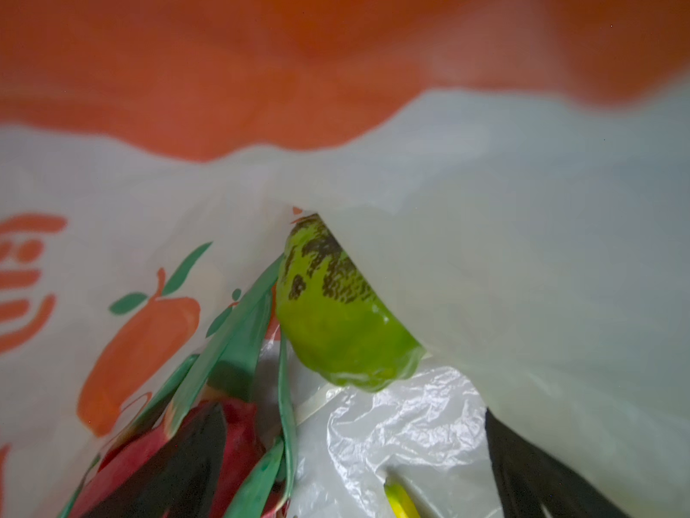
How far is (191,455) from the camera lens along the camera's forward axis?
79 mm

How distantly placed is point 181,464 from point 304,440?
0.394ft

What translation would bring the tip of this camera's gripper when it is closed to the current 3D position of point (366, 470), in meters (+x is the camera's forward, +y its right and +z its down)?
(0.075, 0.010, 0.067)

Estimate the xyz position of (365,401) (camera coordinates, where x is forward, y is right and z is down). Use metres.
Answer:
(0.171, 0.012, 0.078)

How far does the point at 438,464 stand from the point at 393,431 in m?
0.03

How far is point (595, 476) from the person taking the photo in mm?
79

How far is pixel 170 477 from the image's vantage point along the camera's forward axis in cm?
7.1

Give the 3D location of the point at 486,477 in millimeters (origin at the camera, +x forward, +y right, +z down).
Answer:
(154, 75, 108)

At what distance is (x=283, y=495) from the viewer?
0.545 feet

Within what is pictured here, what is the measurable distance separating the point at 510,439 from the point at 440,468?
0.334 feet

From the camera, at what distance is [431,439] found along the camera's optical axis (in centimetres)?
16.2

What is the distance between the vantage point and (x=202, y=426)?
0.09 metres

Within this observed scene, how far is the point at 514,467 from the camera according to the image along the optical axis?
0.08 metres

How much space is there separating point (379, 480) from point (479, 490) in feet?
0.18

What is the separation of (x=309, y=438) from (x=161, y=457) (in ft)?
0.40

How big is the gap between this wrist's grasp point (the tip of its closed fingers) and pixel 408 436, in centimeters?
8.9

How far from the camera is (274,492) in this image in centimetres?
16.5

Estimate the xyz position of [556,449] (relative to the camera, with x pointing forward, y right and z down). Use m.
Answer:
(0.084, 0.062, 0.052)

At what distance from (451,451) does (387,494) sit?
42mm

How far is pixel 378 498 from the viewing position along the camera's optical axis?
0.17 m
